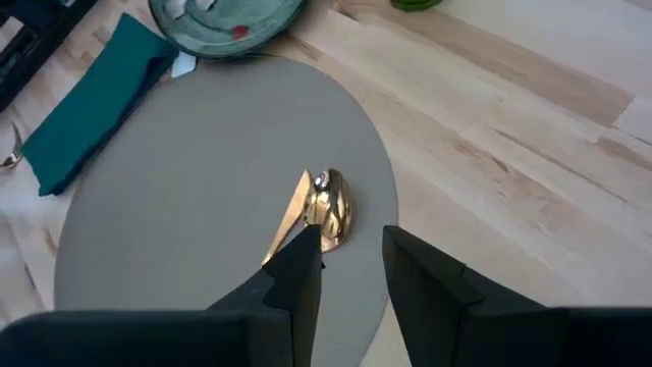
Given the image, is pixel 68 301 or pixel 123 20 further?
pixel 123 20

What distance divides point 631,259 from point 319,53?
29.1 centimetres

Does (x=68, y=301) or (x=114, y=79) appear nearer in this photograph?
(x=68, y=301)

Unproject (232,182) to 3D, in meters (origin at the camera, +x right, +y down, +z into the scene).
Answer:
(-0.088, -0.002, 0.317)

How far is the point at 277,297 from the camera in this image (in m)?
0.061

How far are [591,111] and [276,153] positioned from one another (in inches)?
9.76

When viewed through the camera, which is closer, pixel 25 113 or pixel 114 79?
pixel 114 79

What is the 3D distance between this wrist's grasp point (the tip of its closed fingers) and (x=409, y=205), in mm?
157

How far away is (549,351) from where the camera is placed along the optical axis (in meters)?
0.040

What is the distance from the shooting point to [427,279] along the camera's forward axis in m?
0.072

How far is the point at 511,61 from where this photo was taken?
261 millimetres

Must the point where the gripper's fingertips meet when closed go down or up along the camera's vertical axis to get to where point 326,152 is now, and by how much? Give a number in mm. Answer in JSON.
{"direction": "up", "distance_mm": 47}

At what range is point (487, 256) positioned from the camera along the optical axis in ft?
0.745

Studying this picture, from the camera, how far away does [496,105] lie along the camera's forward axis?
25.5cm

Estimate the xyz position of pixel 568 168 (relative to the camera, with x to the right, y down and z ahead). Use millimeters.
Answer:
(169, -11, 226)

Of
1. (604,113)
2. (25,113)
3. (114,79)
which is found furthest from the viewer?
(25,113)

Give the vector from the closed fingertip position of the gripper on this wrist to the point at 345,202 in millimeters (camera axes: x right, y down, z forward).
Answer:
(6, -5, 142)

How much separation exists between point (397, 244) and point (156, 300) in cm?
29.6

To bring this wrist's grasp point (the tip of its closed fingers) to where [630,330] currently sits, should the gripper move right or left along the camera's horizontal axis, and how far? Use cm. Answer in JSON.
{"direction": "right", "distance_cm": 2.3}

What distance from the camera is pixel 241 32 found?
14.33 inches

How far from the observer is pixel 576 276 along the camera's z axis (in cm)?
20.7

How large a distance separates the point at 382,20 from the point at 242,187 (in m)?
0.207

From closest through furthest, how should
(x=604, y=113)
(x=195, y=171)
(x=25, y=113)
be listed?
1. (x=604, y=113)
2. (x=195, y=171)
3. (x=25, y=113)

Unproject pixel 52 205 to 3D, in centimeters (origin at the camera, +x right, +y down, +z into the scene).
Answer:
(-33.8, 2.6, 40.6)

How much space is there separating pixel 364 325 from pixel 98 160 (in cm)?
36.3

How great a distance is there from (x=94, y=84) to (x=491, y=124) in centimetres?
47.6

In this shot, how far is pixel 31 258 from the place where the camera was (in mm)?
391
